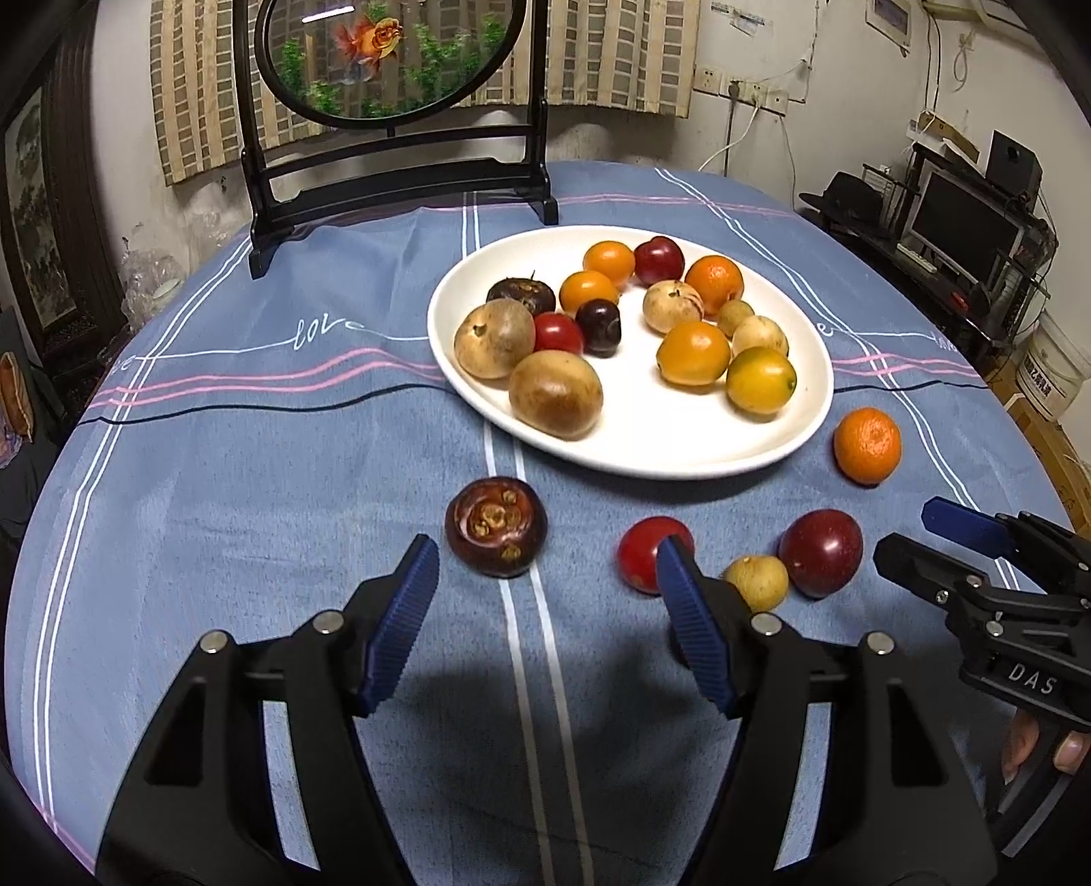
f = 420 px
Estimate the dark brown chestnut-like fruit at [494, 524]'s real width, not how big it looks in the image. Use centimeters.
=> About 4 cm.
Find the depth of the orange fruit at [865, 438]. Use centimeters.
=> It's about 18 cm away.
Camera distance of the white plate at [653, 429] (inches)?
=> 8 in, roughly.
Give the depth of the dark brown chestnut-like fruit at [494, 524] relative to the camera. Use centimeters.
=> Approximately 16 cm.
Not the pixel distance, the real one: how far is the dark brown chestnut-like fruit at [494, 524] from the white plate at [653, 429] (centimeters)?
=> roughly 10 cm
